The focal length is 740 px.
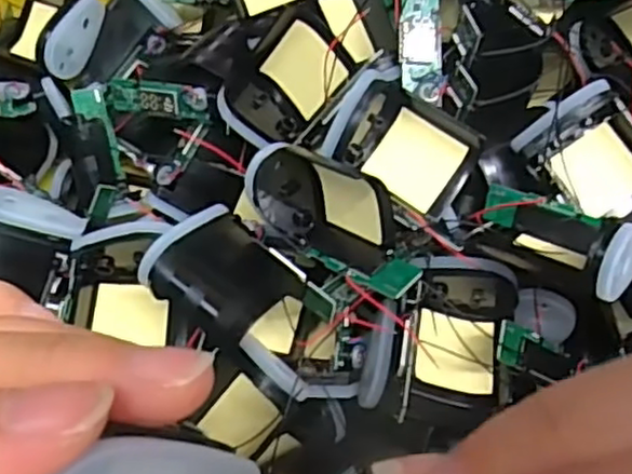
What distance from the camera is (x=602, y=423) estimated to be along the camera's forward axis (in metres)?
0.073

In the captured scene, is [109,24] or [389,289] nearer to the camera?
[389,289]

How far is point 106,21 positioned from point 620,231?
222 millimetres

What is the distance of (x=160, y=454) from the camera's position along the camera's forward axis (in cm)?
9.9

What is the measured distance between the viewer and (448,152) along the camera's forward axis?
23.0 cm

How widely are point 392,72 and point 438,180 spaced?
0.040 meters

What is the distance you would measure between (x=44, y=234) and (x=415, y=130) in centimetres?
12.6

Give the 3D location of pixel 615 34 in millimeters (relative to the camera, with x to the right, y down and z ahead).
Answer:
(110, -75, 267)

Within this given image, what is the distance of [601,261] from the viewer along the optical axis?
0.196 m

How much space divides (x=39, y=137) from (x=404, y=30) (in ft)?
0.509

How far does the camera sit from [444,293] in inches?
9.39

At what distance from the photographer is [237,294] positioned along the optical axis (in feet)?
0.698

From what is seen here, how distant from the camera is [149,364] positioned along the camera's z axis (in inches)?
3.86

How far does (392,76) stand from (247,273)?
0.081 meters

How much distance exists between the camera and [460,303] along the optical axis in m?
0.239

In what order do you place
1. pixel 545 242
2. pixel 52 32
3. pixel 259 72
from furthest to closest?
1. pixel 52 32
2. pixel 259 72
3. pixel 545 242

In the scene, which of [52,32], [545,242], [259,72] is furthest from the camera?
[52,32]

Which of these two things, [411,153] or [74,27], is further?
[74,27]

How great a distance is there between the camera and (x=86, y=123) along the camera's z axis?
0.302m

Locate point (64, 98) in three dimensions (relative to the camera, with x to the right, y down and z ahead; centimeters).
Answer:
(-10.2, -5.6, 29.8)

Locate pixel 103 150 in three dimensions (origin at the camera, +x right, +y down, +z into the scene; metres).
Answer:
(-0.088, -0.036, 0.306)

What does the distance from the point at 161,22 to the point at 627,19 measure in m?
0.181

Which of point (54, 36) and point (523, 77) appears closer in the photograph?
point (523, 77)
